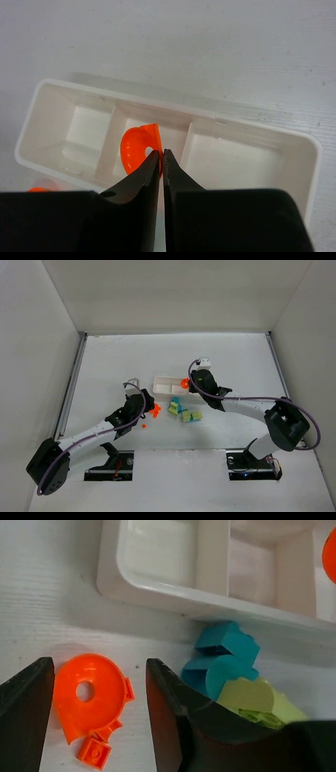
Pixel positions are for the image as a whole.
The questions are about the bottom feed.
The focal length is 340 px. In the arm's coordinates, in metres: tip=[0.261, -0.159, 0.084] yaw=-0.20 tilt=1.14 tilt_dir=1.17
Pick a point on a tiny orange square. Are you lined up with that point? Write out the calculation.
Tiny orange square: pixel (95, 751)
Where the gripper would land if lowered vertically: (67, 674)
Offset right in the picture ≈ 0.023 m
Offset up in the picture ≈ -0.046 m
Picture right, in the arm's axes = (cos(yaw), sin(yaw)) = (cos(-0.20), sin(-0.20)) = (0.980, -0.199)
Picture up, in the arm's axes = (-sin(yaw), cos(yaw)) = (0.199, 0.980)
Move = offset right · picture right + offset up · picture up = 0.023 · (0.980, -0.199) + (-0.046) · (0.199, 0.980) = (0.013, -0.050) m
Goal = tip + move = (0.261, -0.159) + (0.013, -0.050) = (0.274, -0.209) m
Length of the move = √(0.013² + (-0.050)²) = 0.052 m
Lined up (within 0.02 m)? 0.052 ≥ 0.02, so no
